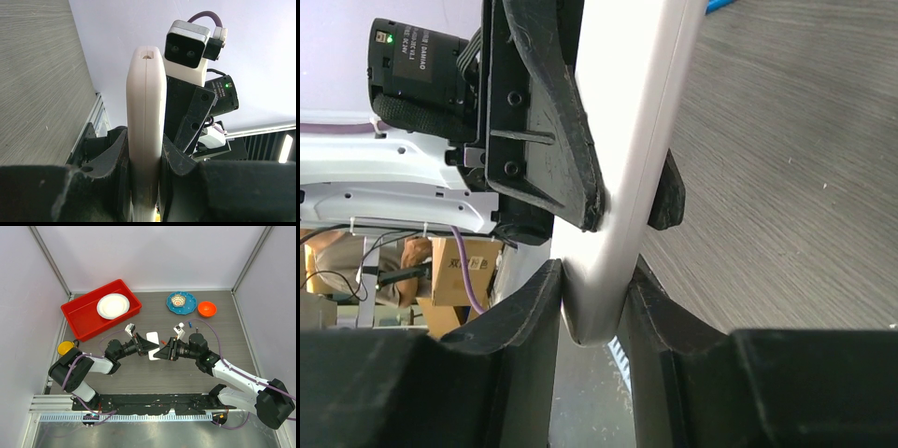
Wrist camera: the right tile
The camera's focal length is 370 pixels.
> What is the distance that the fingertips are from the remote located at column 623, row 167? Use centimeters. A rough figure will do. Format: JSON
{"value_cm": 6}
